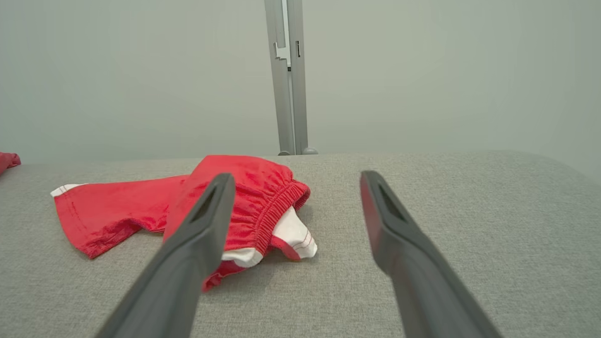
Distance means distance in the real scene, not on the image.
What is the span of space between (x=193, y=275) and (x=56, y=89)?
3.078ft

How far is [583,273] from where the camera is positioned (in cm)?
26.3

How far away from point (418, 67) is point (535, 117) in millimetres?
300

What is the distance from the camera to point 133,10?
65.8 cm

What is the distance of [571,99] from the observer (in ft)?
2.293

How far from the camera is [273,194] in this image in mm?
280

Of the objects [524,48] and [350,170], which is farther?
[524,48]

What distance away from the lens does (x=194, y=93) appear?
2.435 ft

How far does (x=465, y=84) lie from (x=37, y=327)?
80.6 cm

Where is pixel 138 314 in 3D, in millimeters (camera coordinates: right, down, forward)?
(-32, 29, 61)

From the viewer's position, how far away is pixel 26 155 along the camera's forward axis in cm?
85.6

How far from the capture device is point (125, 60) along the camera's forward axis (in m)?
0.713

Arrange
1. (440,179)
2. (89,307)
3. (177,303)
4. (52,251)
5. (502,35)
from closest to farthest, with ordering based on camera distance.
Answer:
(177,303) < (89,307) < (52,251) < (440,179) < (502,35)

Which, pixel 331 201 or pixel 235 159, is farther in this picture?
pixel 331 201

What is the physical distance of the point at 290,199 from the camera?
0.957 feet

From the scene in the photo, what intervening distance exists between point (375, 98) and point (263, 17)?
31.3 centimetres

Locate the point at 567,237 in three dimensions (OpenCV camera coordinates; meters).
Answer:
(0.254, 0.065, 0.302)

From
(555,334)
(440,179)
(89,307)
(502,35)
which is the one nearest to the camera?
(555,334)

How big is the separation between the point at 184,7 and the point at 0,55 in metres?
0.518

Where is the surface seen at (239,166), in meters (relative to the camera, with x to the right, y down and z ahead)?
(-0.061, -0.002, 0.308)

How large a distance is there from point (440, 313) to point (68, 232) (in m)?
0.368

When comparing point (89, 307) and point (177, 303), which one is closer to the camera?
point (177, 303)

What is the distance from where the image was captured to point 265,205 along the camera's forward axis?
26.9 centimetres
